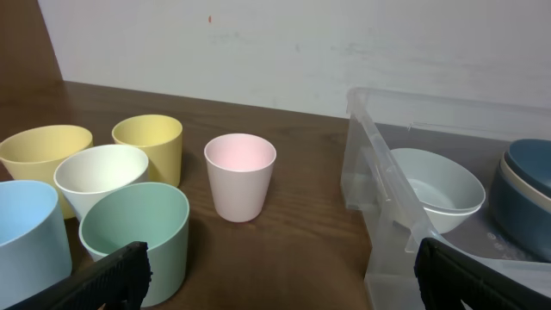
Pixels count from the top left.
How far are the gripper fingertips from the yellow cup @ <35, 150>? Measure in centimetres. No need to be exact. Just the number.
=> 34
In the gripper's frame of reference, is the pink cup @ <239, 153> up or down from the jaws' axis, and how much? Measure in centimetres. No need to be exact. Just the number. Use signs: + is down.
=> 8
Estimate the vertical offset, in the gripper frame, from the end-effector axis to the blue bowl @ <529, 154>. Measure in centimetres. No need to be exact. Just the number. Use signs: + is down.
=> 7
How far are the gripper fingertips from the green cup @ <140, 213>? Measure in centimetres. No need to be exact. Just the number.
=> 20
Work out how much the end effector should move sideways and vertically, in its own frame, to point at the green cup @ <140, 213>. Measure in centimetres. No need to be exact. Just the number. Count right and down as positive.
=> -12, 9
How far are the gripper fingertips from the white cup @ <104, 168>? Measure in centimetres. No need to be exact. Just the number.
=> 27
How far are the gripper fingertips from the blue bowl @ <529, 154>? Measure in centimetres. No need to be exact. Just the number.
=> 39
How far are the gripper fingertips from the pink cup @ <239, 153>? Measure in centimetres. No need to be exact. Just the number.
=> 25
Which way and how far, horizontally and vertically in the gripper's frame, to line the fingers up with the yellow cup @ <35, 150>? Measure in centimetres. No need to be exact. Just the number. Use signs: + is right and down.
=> -26, 6
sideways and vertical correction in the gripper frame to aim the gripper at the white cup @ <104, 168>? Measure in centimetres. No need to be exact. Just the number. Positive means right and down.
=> -18, 7
